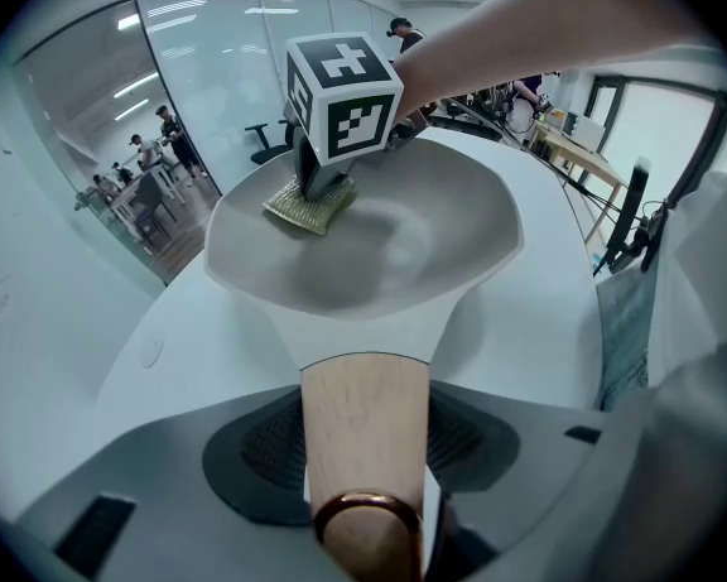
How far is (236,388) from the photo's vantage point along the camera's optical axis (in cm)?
16.6

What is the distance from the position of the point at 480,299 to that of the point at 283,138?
2610mm

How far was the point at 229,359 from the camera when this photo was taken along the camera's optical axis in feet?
0.601

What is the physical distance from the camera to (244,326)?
20.4cm

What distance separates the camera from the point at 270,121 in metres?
1.522

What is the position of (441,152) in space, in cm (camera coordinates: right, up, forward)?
(10.2, 18.1, 20.6)

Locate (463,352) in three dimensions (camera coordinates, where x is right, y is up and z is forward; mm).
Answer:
(98, -61, 170)

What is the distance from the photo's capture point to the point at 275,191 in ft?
0.791

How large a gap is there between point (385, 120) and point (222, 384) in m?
0.298

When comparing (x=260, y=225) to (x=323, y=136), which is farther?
(x=260, y=225)

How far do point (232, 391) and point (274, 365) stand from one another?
0.057 meters

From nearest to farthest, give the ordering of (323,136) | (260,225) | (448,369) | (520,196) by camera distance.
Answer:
(323,136) < (448,369) < (260,225) < (520,196)

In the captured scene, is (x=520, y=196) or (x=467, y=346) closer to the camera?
(x=467, y=346)

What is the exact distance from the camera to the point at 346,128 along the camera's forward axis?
0.374ft

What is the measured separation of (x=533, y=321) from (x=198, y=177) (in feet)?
16.605

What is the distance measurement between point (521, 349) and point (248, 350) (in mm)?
295

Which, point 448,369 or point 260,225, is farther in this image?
point 260,225

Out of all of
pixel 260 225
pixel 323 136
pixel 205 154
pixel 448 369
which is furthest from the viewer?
pixel 205 154

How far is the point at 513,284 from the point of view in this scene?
0.665 feet

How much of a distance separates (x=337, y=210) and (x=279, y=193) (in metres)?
0.088

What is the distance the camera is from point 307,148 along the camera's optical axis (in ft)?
0.653

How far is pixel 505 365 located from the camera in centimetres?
15.7

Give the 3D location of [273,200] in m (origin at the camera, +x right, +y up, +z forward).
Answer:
(-0.125, 0.126, 0.233)
